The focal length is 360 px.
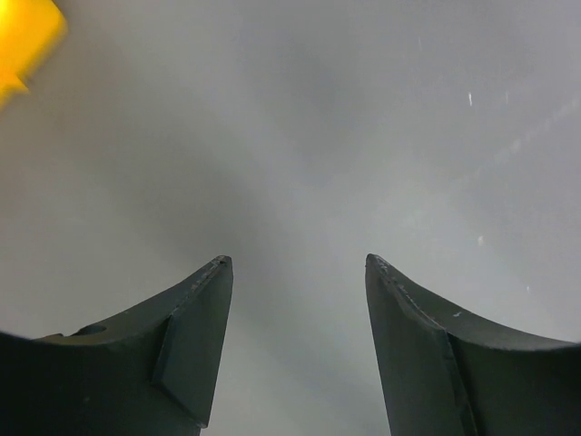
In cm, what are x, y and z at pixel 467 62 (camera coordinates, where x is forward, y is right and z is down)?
(20.6, 10.1, -9.2)

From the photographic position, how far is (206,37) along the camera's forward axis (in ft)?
0.70

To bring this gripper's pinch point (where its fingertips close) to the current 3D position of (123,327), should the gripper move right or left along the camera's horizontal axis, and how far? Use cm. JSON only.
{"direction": "left", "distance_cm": 3.8}

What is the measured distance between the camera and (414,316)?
8.5 cm

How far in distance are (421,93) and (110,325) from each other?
205 millimetres

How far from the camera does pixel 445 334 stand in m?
0.07

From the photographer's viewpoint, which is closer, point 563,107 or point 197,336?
point 197,336

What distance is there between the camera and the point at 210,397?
11.5cm

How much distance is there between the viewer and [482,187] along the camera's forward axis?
22.7cm

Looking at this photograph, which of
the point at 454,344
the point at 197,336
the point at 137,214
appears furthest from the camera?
the point at 137,214

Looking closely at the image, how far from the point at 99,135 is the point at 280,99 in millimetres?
125

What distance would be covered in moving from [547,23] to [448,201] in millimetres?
112

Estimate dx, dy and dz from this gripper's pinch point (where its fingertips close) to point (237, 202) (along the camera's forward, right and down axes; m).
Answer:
(0.094, -0.041, -0.030)

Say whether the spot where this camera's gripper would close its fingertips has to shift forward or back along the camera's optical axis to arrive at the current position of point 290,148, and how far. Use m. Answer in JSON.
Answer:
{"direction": "forward", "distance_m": 0.080}

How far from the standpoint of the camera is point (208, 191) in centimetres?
24.3

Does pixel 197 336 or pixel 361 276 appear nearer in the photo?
pixel 197 336

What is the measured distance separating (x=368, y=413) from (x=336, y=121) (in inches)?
9.20

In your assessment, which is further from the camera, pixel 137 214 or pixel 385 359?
pixel 137 214

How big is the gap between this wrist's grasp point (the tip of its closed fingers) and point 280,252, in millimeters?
104

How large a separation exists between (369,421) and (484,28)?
0.29 m

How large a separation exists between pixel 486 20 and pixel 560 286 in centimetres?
18.2

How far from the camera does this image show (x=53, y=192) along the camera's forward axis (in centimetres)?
25.3

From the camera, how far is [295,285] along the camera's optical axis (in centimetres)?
25.9

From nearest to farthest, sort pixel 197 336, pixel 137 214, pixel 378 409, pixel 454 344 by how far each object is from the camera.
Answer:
pixel 454 344 → pixel 197 336 → pixel 137 214 → pixel 378 409

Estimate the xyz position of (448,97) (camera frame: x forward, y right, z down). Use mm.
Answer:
(212, 92, -73)

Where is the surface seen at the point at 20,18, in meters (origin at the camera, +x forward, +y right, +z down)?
(0.191, -0.149, -0.108)

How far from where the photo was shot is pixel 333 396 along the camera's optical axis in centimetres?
28.6
